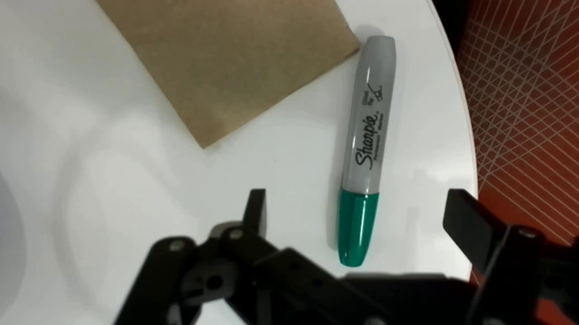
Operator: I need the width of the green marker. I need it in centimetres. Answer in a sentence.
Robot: The green marker measures 2 centimetres across.
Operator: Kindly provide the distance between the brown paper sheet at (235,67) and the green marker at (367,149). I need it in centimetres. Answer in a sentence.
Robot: The estimated distance from the green marker to the brown paper sheet is 9 centimetres.
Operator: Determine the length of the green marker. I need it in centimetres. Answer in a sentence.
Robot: Judging from the image, the green marker is about 14 centimetres long.
